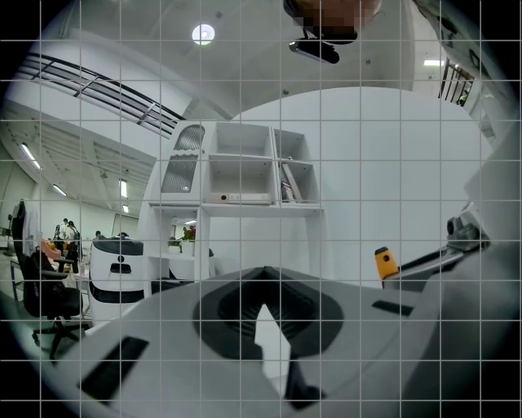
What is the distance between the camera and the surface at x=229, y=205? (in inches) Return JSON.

{"value_in": 23.6}

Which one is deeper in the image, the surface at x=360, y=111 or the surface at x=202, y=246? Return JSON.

{"value": "surface at x=360, y=111"}

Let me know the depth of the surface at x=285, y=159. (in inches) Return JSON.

{"value_in": 29.6}

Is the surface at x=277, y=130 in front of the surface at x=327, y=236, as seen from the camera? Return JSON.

{"value": false}

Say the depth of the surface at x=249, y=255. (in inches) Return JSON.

{"value_in": 48.3}

